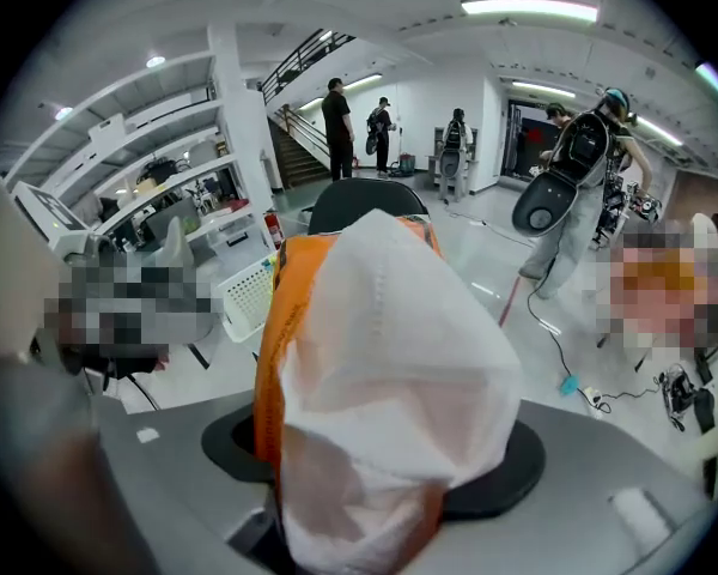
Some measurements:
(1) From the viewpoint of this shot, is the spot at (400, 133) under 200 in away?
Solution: yes
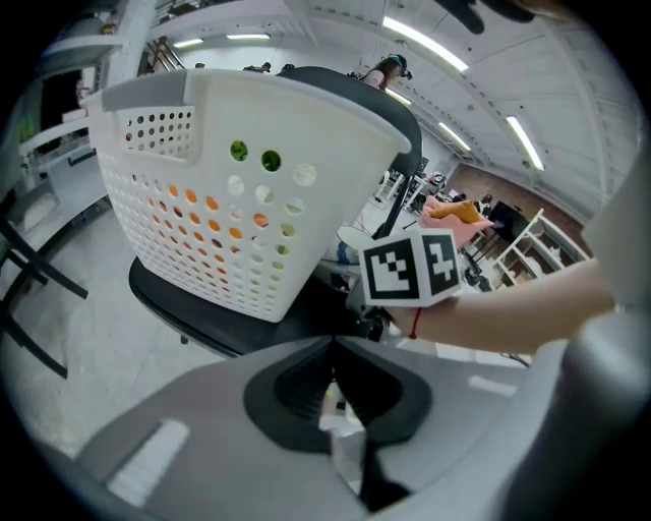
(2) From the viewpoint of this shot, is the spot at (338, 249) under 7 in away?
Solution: no
